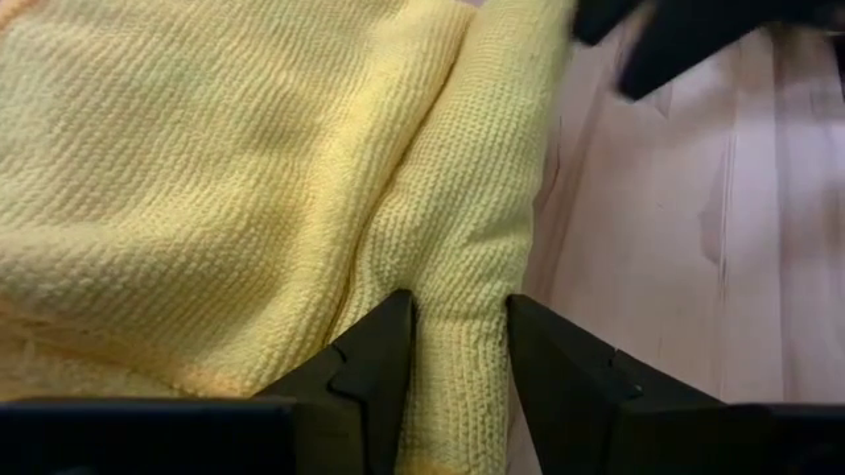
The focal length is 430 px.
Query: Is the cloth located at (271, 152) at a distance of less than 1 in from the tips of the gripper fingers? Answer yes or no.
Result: No.
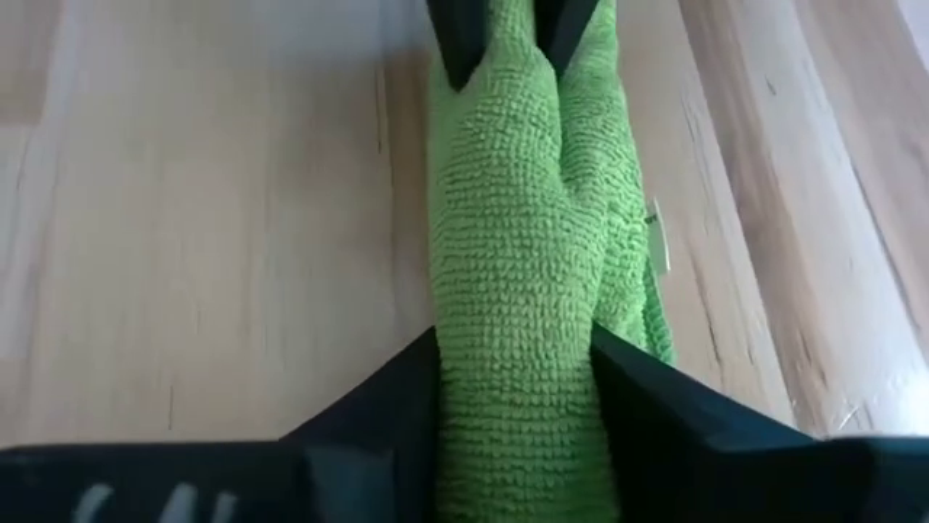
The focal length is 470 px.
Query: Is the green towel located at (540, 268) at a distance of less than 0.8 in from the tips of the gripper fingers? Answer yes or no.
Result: No.
